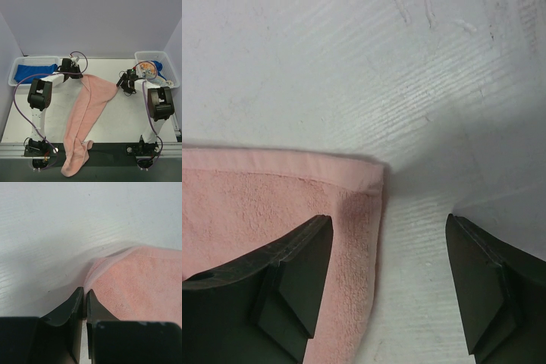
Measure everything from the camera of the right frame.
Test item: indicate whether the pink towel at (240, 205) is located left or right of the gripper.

Confirmed: left.

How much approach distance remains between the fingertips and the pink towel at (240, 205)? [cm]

The pink towel at (240, 205): 3.7 cm.

